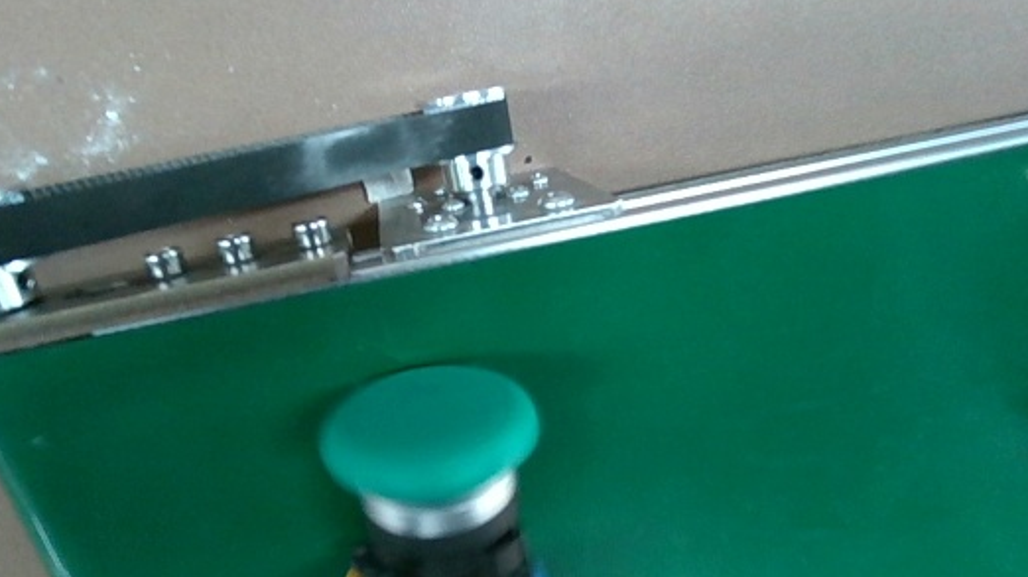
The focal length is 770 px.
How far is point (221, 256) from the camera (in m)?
0.150
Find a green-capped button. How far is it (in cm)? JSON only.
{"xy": [422, 436], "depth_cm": 14.7}
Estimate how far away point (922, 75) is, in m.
0.227
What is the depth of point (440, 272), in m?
0.147
